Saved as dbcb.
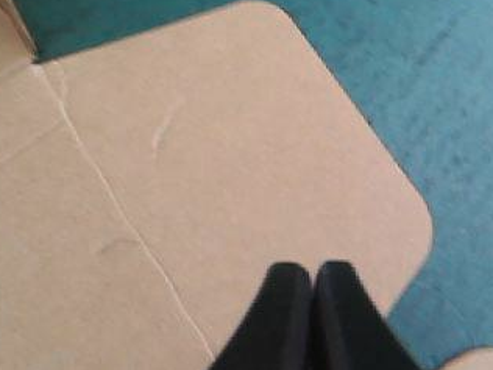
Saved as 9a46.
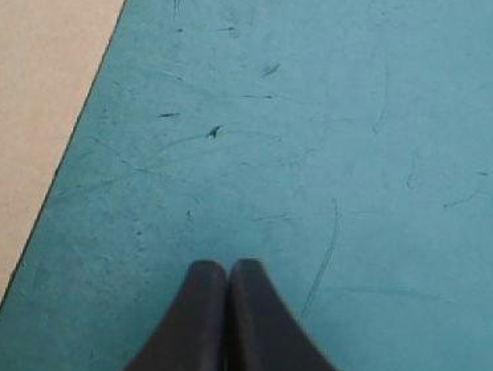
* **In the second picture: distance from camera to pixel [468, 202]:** 251 mm
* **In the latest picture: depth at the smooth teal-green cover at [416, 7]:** 259 mm
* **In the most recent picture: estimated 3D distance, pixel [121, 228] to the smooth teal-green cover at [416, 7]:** 144 mm
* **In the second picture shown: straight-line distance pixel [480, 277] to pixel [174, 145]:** 122 mm
